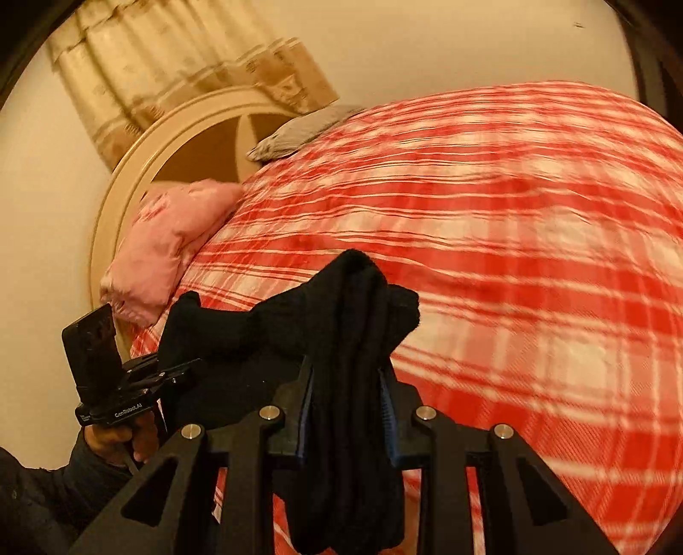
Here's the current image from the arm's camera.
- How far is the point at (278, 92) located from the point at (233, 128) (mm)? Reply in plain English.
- About 391 millimetres, straight-line.
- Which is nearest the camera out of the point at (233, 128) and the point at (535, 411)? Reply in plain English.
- The point at (535, 411), I think.
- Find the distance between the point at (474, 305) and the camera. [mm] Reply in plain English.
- It's about 235 millimetres away.
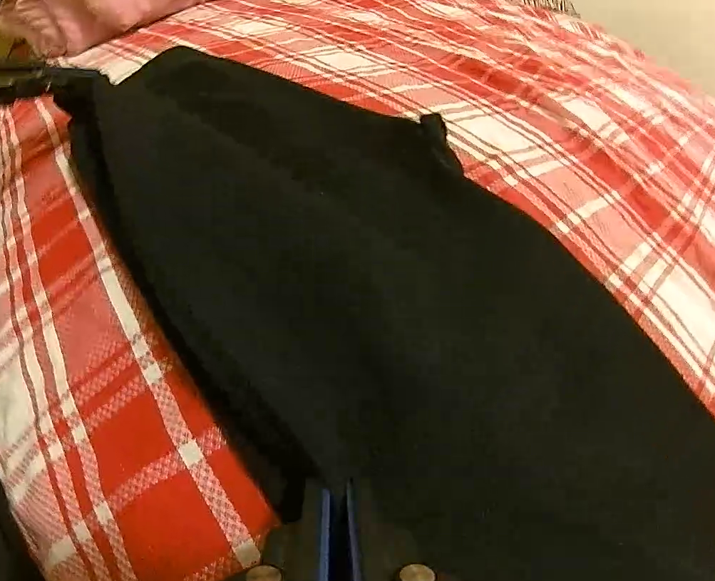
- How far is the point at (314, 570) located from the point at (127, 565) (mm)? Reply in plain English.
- About 80 millimetres, straight-line.
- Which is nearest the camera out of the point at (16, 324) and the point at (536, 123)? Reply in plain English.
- The point at (16, 324), I think.
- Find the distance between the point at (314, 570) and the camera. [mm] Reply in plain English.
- It's about 74 millimetres away.
